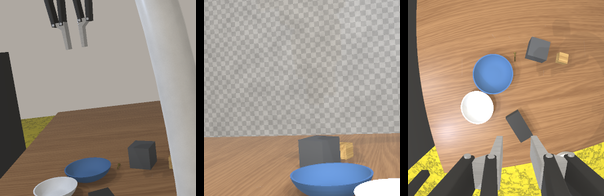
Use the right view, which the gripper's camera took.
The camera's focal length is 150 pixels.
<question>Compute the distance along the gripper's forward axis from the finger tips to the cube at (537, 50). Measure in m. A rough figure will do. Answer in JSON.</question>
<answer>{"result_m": 0.25}</answer>
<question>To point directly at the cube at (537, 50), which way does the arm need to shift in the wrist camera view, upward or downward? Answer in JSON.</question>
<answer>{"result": "up"}</answer>
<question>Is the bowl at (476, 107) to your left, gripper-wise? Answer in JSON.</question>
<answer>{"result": true}</answer>
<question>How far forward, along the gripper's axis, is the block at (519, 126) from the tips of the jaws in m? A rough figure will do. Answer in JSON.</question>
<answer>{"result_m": 0.27}</answer>
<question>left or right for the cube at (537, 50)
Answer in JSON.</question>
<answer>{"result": "right"}</answer>
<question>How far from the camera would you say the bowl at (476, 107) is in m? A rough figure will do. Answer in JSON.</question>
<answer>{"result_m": 0.43}</answer>
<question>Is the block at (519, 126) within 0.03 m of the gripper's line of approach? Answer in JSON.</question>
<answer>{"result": false}</answer>
